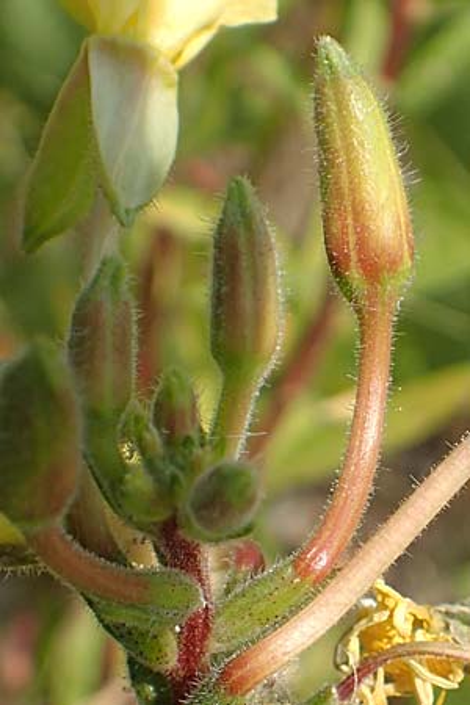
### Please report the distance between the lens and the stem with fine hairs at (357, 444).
129mm.

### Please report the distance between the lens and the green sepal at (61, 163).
142mm.

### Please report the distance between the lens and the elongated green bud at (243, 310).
132mm.

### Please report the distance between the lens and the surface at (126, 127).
137mm.

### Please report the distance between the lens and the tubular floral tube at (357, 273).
137mm.

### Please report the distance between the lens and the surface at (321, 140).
136mm.

